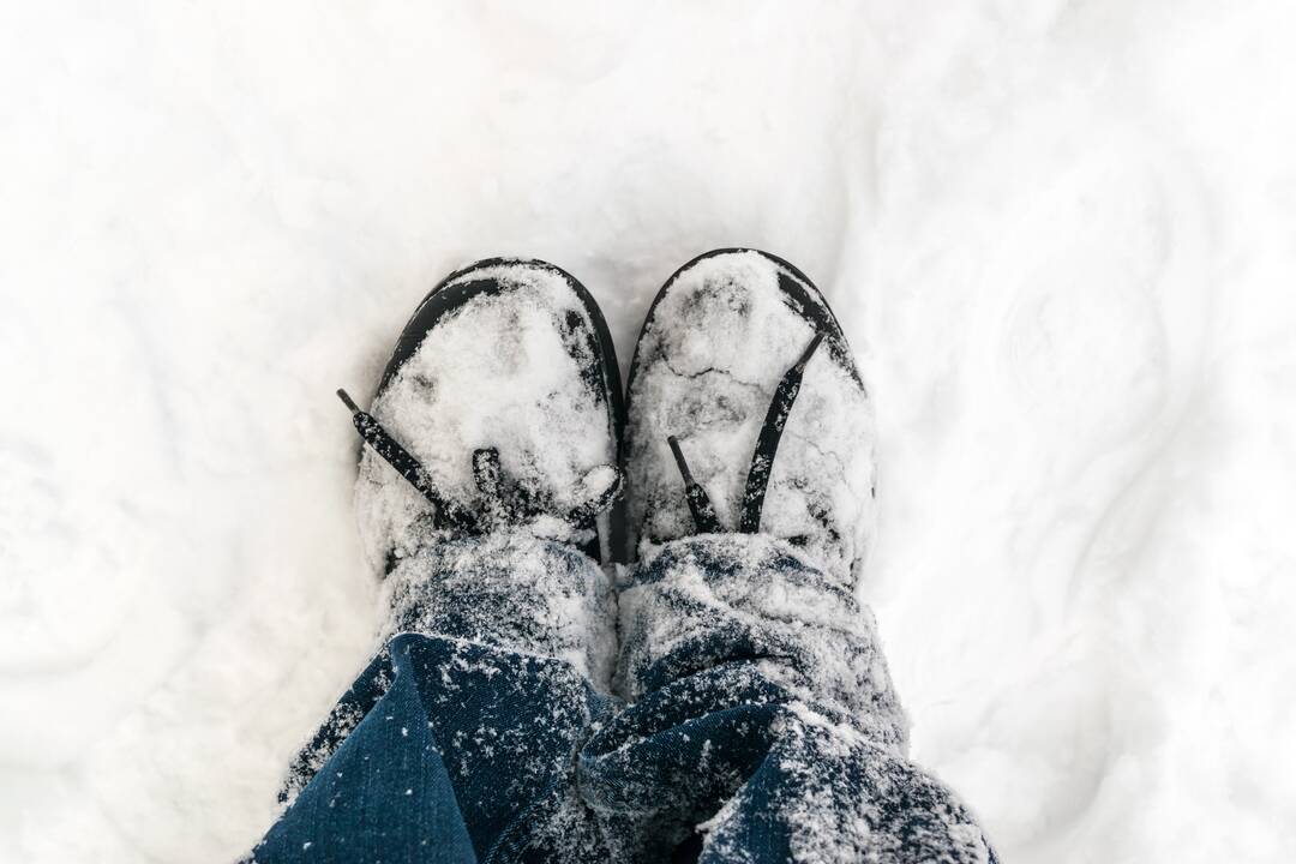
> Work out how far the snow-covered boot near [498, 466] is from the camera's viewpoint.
Roughly 0.512 m from the viewpoint.
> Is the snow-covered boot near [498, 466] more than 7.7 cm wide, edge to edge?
Yes.
